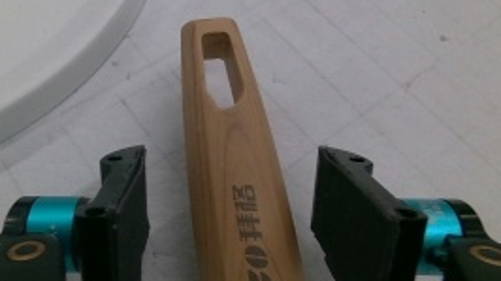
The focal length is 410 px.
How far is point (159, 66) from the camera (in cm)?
13.6
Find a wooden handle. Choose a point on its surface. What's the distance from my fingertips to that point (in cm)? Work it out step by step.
Where the fingertips would meet: at (227, 187), depth ≈ 11.4 cm
Wooden handle: at (242, 217), depth ≈ 9.0 cm
Forward = object depth - fingertip depth = 9.0 - 11.4 = -2.4 cm
Right of the fingertips ≈ 0.1 cm
Down from the fingertips ≈ 0.5 cm
Straight-line distance = sqrt(forward^2 + right^2 + down^2) = sqrt((-2.4)^2 + 0.1^2 + 0.5^2) = 2.5 cm
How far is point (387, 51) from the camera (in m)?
0.141
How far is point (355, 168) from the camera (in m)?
0.082
